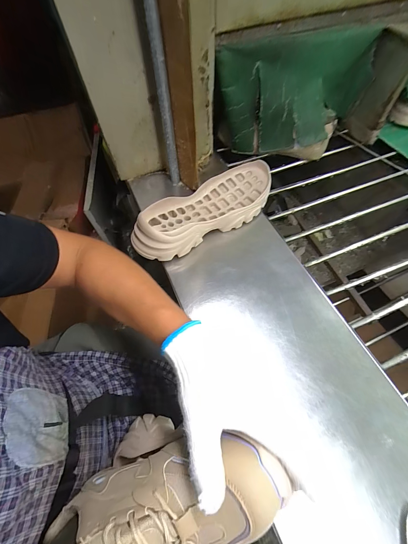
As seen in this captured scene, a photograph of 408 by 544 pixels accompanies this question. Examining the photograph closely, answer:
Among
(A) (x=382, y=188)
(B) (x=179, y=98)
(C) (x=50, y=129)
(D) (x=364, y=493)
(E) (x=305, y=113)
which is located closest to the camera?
(D) (x=364, y=493)

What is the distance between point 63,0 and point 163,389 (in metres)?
0.672

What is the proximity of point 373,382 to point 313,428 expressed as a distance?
116 millimetres

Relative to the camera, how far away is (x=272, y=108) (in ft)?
1.863

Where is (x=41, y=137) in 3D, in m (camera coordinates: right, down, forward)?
(-0.717, -0.596, 1.106)

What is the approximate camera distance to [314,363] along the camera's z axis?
14.91 inches

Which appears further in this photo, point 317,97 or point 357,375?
point 317,97

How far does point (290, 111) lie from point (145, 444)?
71.4 cm

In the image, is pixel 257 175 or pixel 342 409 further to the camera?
pixel 257 175

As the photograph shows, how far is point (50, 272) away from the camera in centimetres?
30.1

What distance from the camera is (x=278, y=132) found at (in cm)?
61.1

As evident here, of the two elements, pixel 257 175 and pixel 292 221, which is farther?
pixel 292 221

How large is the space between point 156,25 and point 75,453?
57.9 centimetres

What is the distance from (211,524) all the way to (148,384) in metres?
0.276

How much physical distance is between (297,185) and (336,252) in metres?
0.208

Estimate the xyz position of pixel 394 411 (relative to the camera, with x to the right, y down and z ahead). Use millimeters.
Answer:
(262, 192, 345)

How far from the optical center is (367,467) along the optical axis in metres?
0.312

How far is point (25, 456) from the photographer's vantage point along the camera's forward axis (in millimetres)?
239

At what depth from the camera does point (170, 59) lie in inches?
16.36

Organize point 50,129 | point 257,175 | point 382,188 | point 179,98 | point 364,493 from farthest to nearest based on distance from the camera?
point 50,129, point 382,188, point 257,175, point 179,98, point 364,493

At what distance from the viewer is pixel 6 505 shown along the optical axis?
201 mm

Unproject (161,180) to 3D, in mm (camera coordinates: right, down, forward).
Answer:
(-98, -213, 580)

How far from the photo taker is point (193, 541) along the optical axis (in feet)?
0.752
